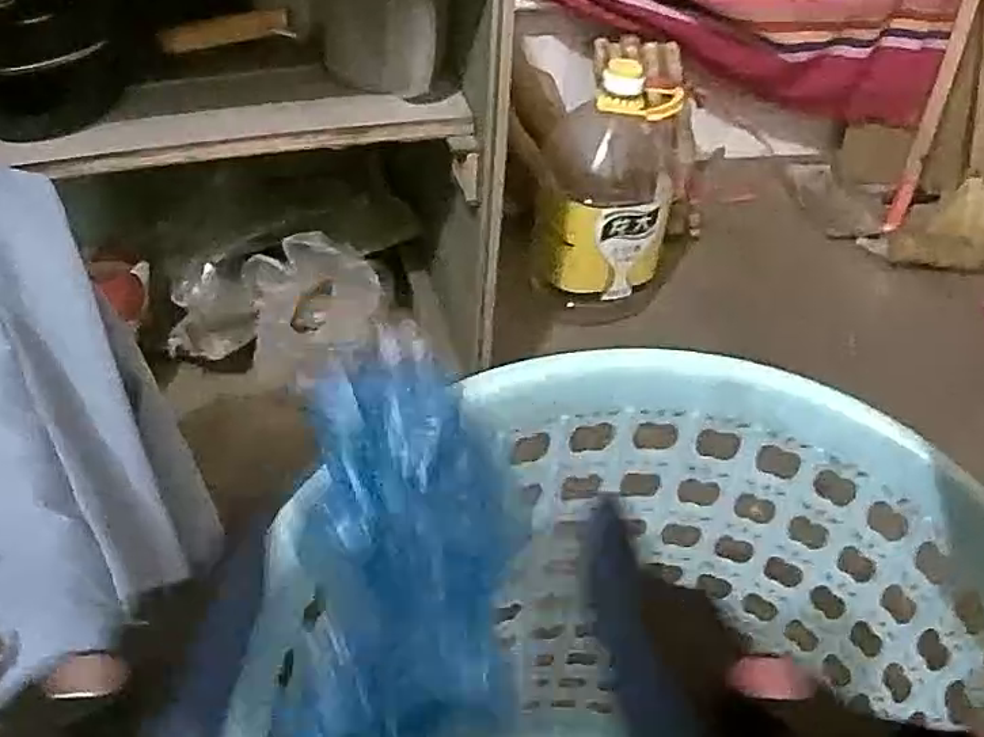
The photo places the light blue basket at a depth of 27.1 cm.
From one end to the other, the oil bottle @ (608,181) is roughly 29.6 cm.
